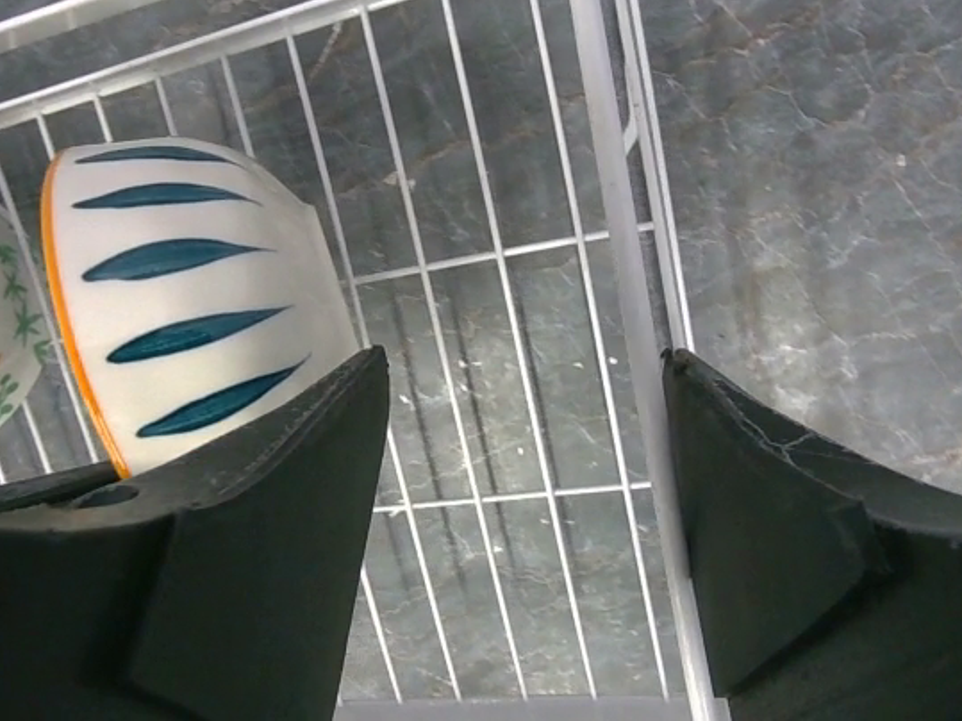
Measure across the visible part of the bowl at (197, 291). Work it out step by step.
Real size ≈ 6.1 cm
Opposite edges: (59, 325), (324, 237)
Size in the image = sqrt((324 - 59)^2 + (325 - 237)^2) = 279 px
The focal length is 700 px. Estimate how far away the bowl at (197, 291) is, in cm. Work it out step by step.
Distance = focal length * real size / size in the image = 700 * 6.1 / 279 = 15.3 cm
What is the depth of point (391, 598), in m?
0.319
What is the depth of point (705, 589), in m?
0.114
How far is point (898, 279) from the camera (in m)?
0.241
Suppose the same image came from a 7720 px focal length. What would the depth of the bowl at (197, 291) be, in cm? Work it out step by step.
Distance = focal length * real size / size in the image = 7720 * 6.1 / 279 = 168.8 cm
